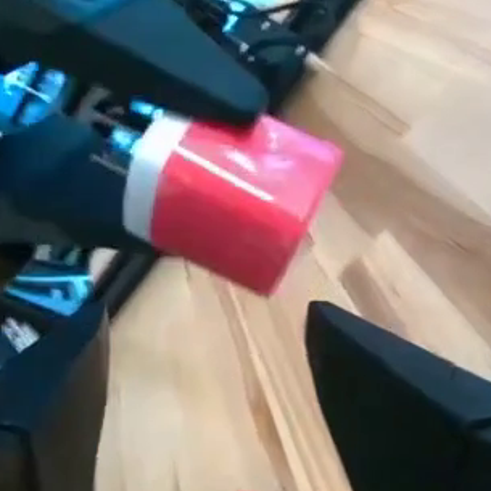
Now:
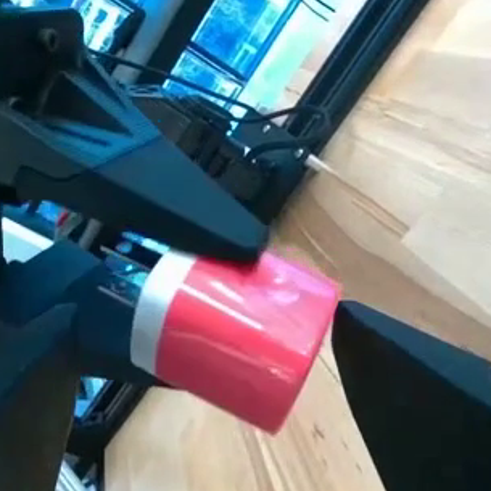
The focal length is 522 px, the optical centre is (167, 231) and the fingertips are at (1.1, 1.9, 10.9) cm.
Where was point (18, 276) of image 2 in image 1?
[9, 148]
